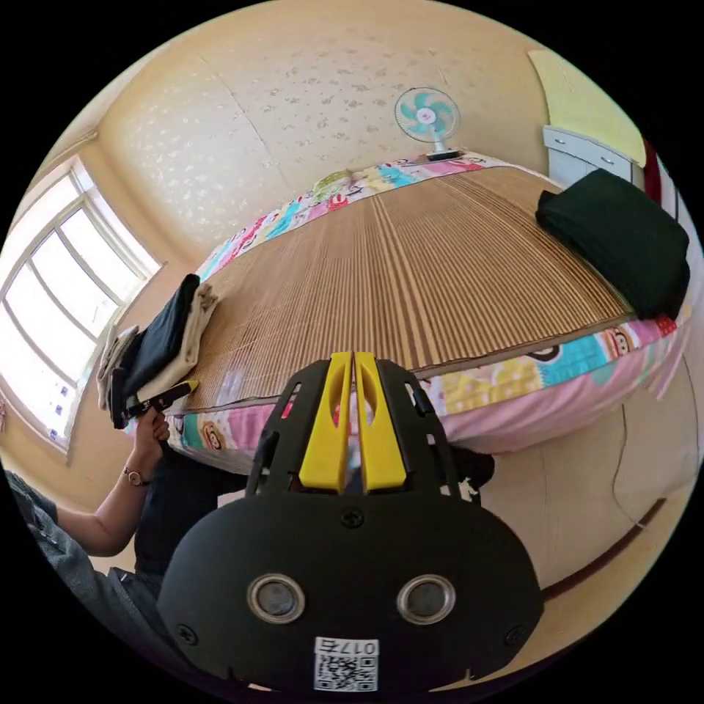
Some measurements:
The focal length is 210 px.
Q1. how far is it the cartoon-print sheet @ [505, 378] to the spot at pixel [301, 288]
A: 130.5 cm
B: 88.5 cm
C: 60.1 cm
D: 40.8 cm
A1. D: 40.8 cm

Q2. how far is it the spot at pixel [224, 245] to the spot at pixel [485, 289]
A: 188.3 cm
B: 318.1 cm
C: 537.4 cm
D: 908.0 cm
A2. A: 188.3 cm

Q3. how far is it the spot at pixel [343, 271] to the spot at pixel [428, 286]
A: 8.9 cm
B: 18.5 cm
A3. B: 18.5 cm

Q4. how far is it the spot at pixel [271, 402] to the spot at pixel [506, 385]
A: 62.7 cm
B: 279.7 cm
C: 29.7 cm
D: 132.5 cm
A4. C: 29.7 cm

Q5. Guess how far the spot at pixel [506, 385] is from the lens.
A: 17.3 cm
B: 33.3 cm
C: 64.4 cm
D: 8.9 cm
A5. A: 17.3 cm

